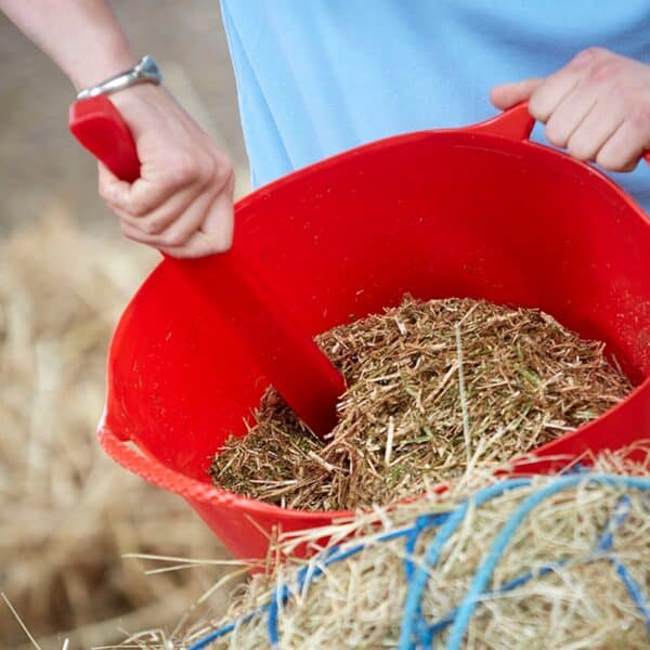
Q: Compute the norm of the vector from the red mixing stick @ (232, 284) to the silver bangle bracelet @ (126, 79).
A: The silver bangle bracelet @ (126, 79) lies at a distance from the red mixing stick @ (232, 284) of about 173 mm.
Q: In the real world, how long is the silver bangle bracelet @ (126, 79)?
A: The physical length of the silver bangle bracelet @ (126, 79) comes to roughly 59 mm.
